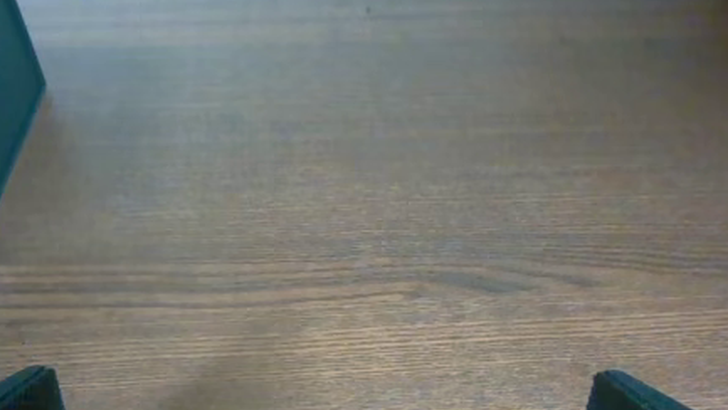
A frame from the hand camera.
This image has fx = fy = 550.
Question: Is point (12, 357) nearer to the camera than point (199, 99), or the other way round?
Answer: Point (12, 357).

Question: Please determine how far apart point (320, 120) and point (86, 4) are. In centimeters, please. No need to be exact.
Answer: 29 cm.

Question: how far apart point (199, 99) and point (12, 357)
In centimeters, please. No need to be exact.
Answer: 22 cm.

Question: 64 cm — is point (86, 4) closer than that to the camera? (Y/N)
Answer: Y.

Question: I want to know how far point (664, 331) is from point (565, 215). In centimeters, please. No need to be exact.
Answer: 8 cm.

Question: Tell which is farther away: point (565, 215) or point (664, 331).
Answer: Point (565, 215).

